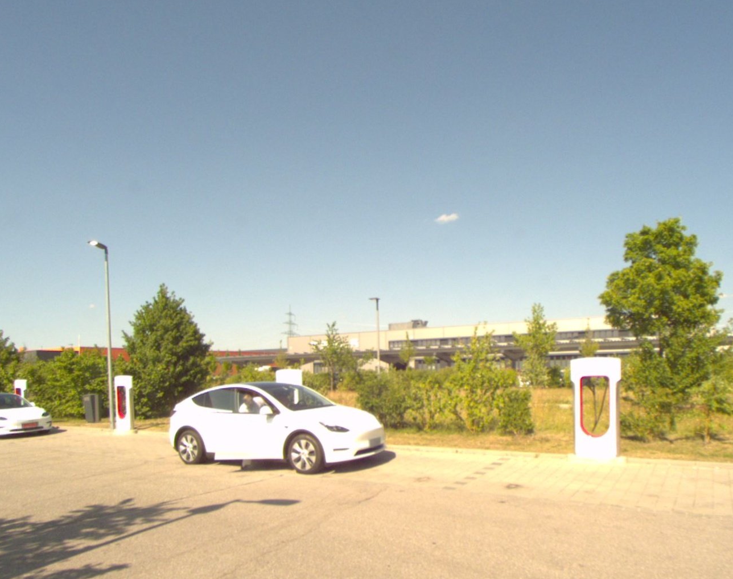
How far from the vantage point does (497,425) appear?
1348cm

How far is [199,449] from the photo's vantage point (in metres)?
9.91

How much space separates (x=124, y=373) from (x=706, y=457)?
18.7 m

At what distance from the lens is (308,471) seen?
8468 mm

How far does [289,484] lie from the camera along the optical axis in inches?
334

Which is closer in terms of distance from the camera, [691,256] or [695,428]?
[695,428]

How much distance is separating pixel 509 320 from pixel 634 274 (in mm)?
62659

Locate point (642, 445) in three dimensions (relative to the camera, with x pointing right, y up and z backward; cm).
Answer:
(577, -323, -1017)

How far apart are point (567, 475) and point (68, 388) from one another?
69.9 feet

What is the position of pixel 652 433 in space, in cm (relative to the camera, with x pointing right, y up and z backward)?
(575, -287, -985)

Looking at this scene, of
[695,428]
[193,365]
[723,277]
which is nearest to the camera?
[695,428]

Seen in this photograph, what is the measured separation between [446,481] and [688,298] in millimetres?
9051

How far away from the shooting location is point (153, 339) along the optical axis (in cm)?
2287

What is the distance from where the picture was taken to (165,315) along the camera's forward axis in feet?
77.9

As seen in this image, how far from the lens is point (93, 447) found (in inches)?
551

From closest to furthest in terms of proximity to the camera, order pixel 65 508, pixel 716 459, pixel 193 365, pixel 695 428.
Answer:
pixel 65 508
pixel 716 459
pixel 695 428
pixel 193 365

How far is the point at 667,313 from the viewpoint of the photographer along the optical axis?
13148 millimetres

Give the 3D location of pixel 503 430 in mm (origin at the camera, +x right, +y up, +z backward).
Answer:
(3230, -3314, -11657)

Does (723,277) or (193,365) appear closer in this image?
(723,277)

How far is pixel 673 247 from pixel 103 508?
47.6 feet

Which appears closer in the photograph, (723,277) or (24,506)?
(24,506)

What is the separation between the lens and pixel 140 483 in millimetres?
8896

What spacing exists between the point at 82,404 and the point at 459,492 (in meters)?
19.6
